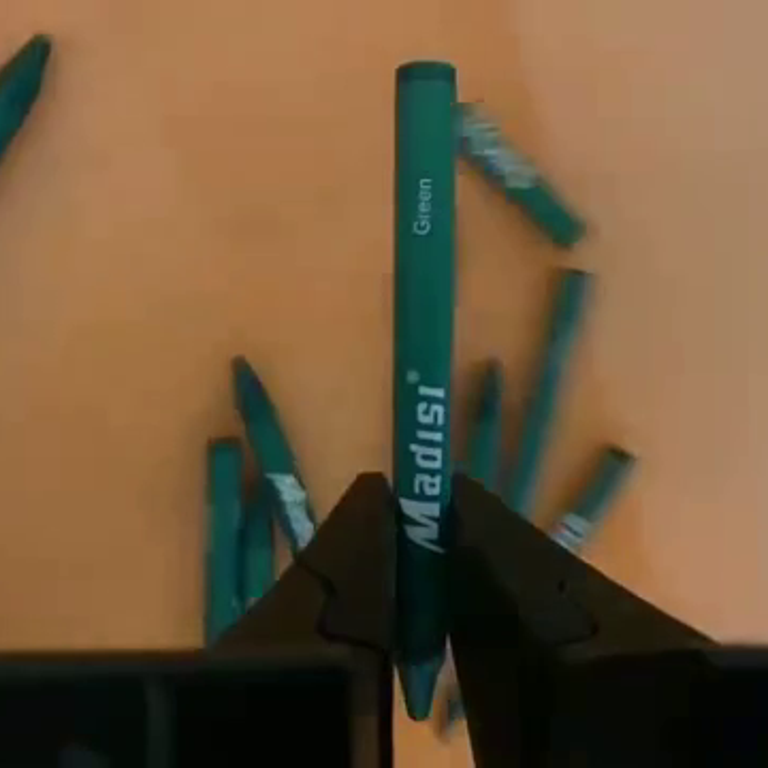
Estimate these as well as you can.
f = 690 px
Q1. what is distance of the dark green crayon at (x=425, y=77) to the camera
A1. 8.4cm

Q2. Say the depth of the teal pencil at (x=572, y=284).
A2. 15.9cm

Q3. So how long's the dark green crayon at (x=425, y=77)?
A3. 8.5cm

